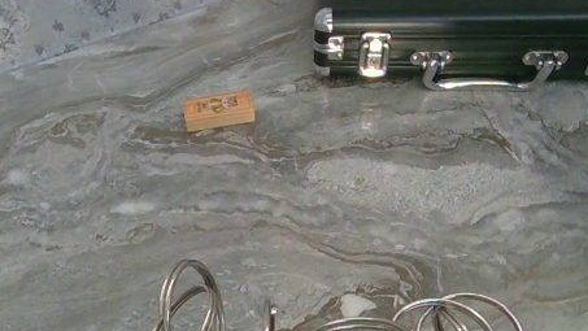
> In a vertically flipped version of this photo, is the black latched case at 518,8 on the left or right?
right
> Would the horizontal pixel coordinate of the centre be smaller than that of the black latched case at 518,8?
yes
